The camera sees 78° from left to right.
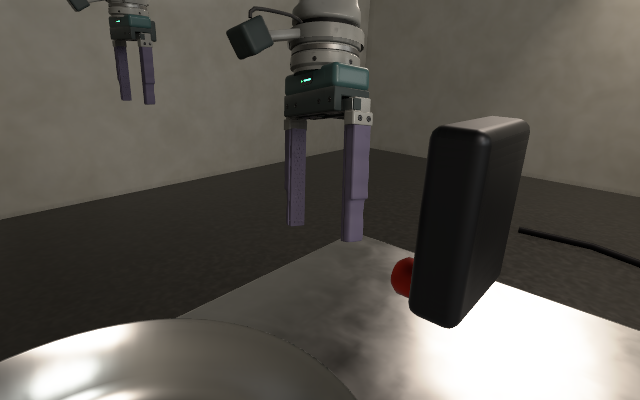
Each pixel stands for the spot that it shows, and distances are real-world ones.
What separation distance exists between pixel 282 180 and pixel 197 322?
401.5 centimetres

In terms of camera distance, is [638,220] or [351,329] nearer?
[351,329]

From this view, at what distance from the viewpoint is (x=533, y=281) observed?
2.423 metres

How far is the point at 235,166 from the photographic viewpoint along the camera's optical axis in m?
4.616

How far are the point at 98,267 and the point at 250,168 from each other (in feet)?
8.521

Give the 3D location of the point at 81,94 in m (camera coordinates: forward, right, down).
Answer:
(3.209, -1.947, -0.861)

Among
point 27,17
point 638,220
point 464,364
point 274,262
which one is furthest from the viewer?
point 638,220

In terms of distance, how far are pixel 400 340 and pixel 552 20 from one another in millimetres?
5218

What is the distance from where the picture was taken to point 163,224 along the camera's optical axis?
119.22 inches

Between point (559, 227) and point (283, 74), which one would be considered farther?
point (283, 74)

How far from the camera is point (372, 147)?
6.371 metres

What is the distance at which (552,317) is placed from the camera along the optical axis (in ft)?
1.760

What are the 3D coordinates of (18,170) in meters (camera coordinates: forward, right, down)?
(3.001, -2.303, -0.225)

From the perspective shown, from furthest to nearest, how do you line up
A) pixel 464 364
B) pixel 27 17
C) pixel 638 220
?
pixel 638 220 > pixel 27 17 > pixel 464 364

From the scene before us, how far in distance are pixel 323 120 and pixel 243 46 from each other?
17.906 ft

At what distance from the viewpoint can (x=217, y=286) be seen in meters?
2.216

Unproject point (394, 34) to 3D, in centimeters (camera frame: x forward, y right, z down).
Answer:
(571.0, 108.2, -240.5)

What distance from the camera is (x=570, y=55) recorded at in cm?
442.6

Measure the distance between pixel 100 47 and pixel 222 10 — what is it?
51.65 inches

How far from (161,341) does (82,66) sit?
354.0 cm

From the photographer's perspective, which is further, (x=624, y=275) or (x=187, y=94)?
(x=187, y=94)

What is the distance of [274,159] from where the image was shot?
5083 millimetres

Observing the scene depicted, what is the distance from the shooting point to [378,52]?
593.5 cm
